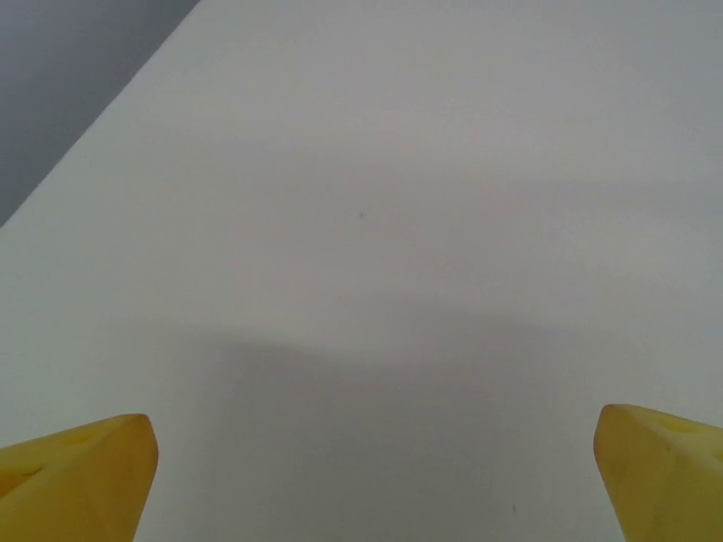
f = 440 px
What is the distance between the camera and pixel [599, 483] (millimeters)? 143mm.
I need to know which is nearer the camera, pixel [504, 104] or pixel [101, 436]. Pixel [101, 436].
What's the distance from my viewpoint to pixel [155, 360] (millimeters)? 175mm.
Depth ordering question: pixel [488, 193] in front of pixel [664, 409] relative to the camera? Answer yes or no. No.
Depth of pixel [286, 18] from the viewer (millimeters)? 314mm.
